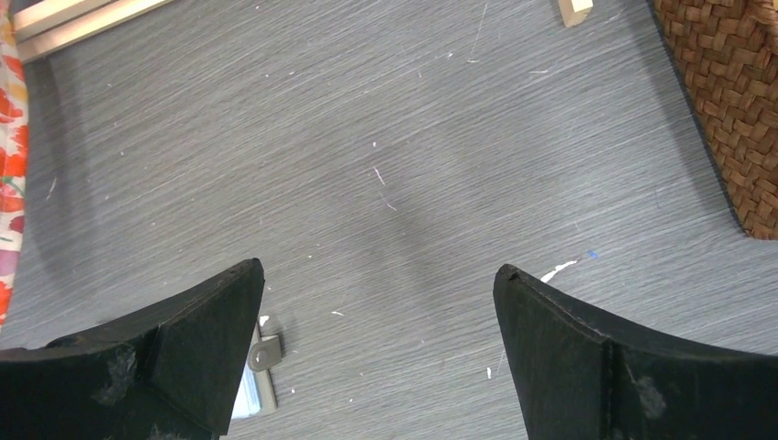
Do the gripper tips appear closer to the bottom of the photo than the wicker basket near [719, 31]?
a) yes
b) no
a) yes
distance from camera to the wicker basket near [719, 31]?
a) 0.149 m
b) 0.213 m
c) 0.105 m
b) 0.213 m
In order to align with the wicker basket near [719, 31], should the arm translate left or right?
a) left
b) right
b) right
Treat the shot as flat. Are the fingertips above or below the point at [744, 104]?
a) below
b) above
a) below
